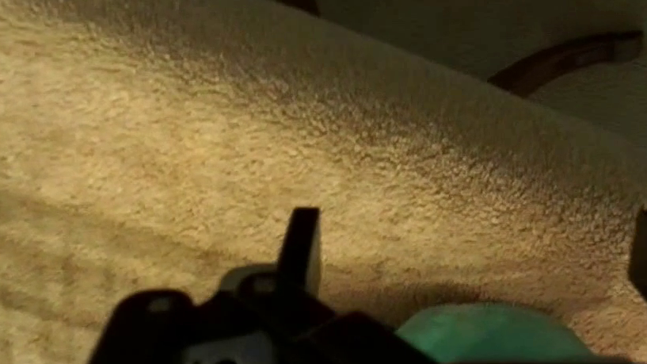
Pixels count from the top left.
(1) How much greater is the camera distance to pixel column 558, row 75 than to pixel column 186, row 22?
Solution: 69.0 cm
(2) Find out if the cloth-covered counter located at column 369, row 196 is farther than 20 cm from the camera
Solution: yes
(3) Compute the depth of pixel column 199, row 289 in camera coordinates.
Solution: 32.0 cm
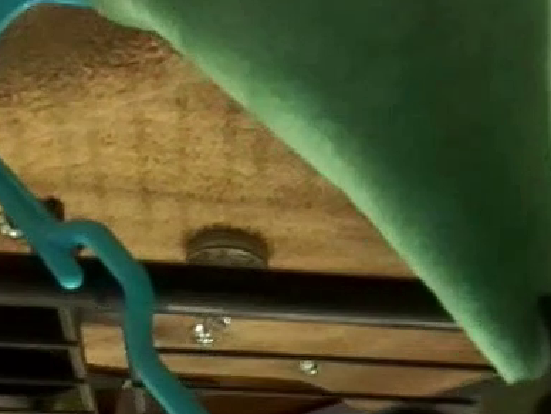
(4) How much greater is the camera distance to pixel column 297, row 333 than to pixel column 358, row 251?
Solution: 8.6 cm
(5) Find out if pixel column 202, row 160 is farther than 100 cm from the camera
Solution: no
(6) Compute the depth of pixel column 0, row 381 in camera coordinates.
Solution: 63.8 cm
